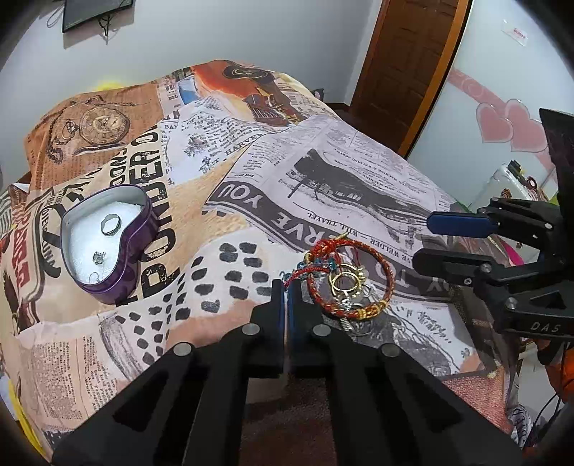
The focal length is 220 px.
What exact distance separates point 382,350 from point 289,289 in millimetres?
58

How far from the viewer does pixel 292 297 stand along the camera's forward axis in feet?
0.335

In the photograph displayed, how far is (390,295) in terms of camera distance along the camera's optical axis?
12.5cm

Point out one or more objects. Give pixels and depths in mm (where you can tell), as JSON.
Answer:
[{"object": "silver ring", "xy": [109, 223]}, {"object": "small charm", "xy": [97, 257]}, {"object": "wooden door", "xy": [405, 64], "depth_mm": 1228}, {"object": "purple heart-shaped tin", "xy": [143, 236], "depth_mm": 157}]

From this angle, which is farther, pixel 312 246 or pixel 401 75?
pixel 401 75

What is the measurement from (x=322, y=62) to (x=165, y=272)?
1977 mm

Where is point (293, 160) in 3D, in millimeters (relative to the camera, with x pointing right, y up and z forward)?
(6, 72, 217)

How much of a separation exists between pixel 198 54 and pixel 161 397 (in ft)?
4.850

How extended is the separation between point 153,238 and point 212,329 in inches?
4.51

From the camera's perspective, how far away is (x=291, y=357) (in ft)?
0.225

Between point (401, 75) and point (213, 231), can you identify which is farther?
point (401, 75)

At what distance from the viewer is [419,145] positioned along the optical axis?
1035 mm

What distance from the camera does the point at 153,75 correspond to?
843 millimetres

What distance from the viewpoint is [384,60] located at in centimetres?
136.3

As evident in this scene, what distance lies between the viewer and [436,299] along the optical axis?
4.54 inches

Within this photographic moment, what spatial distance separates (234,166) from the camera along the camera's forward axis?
8.05 inches

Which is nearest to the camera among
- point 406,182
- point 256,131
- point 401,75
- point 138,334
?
point 138,334

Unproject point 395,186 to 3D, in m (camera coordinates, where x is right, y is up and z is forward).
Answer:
(0.137, 0.056, 0.251)
